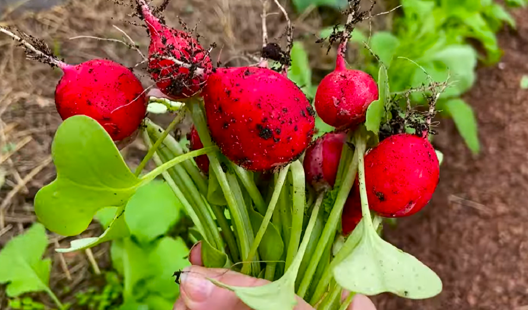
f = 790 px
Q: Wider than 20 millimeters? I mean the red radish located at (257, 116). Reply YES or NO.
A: YES
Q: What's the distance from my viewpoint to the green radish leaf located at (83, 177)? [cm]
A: 25.8 centimeters
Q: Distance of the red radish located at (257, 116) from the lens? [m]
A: 0.273 meters
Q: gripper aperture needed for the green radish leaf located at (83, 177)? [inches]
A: 1.5 inches
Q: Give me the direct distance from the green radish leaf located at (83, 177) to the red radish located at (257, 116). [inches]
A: 2.4 inches
